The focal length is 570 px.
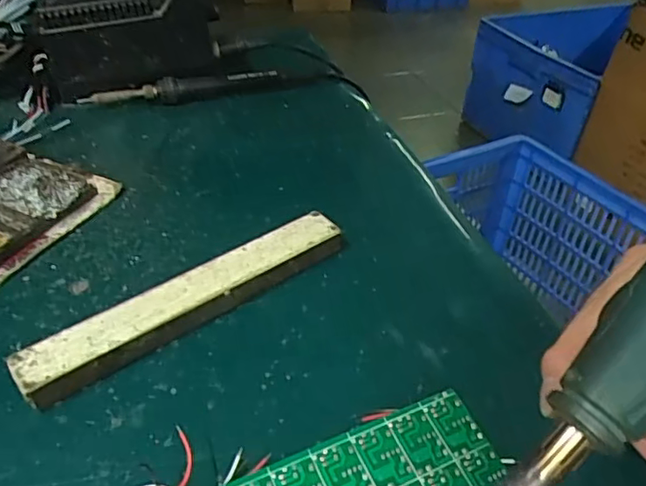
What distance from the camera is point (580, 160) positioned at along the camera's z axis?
1.436m

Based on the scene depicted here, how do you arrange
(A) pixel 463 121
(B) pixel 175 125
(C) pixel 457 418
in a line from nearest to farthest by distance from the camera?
(C) pixel 457 418 < (B) pixel 175 125 < (A) pixel 463 121

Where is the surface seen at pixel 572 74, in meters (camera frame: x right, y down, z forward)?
(0.703, -0.474, 1.603)

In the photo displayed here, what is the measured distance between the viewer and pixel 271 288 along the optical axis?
1.148 feet

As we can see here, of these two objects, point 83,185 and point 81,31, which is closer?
point 83,185

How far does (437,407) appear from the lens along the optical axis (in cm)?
26.6

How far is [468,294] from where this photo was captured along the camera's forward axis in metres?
0.358

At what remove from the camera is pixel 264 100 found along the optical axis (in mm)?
528

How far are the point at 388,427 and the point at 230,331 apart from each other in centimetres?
11.2

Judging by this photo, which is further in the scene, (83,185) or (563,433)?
(83,185)

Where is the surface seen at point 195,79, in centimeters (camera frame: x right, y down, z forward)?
(-11.7, -15.0, 52.1)

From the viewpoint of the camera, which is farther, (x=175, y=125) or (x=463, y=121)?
(x=463, y=121)

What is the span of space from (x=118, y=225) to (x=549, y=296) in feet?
3.359

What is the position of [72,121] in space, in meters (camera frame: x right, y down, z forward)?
(-0.212, -0.103, 0.482)

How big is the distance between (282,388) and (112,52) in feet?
1.159

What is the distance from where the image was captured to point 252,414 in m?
0.286

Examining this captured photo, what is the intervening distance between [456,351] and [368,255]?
91 millimetres

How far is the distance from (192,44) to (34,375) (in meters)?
0.335

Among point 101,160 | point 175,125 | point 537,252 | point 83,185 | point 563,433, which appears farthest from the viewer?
point 537,252

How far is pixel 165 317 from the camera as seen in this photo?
307mm

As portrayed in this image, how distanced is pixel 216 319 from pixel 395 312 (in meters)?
0.107

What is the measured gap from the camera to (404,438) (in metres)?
0.255

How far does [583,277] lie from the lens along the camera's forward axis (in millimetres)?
1102
